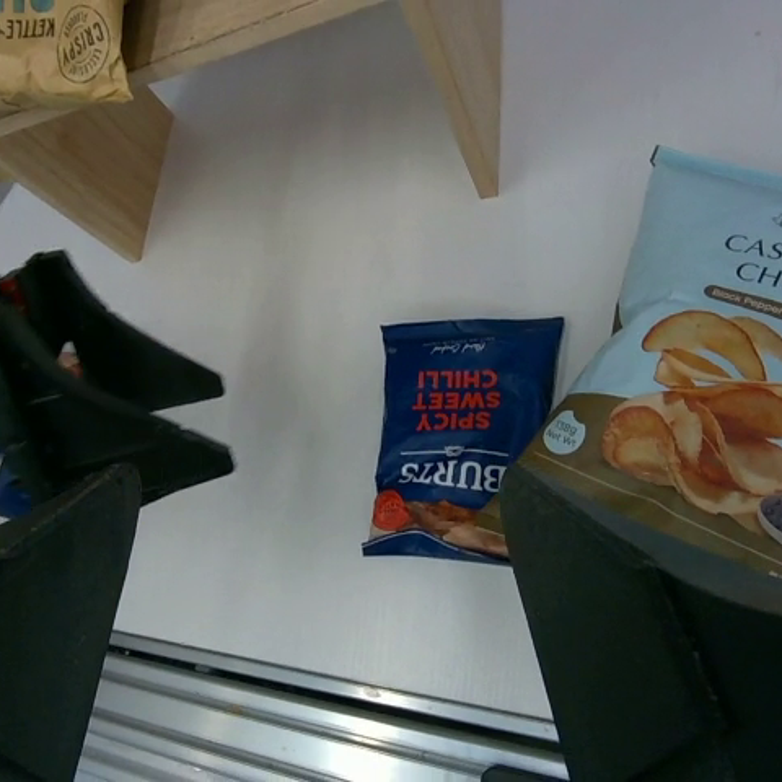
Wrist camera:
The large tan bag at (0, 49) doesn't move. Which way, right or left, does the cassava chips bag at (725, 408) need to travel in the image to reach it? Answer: Left.
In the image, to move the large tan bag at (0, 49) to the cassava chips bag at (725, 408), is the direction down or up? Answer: Down.
